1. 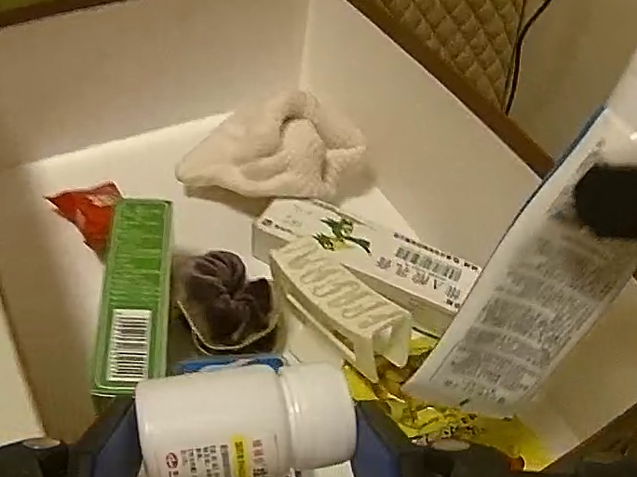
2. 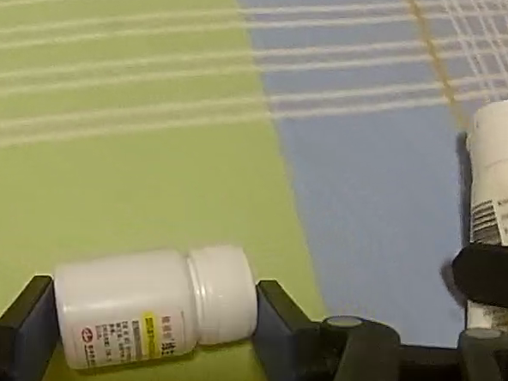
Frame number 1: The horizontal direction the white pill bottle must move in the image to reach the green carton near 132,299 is left.
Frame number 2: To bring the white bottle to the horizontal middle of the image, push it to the right.
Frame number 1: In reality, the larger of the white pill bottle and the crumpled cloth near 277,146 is the crumpled cloth.
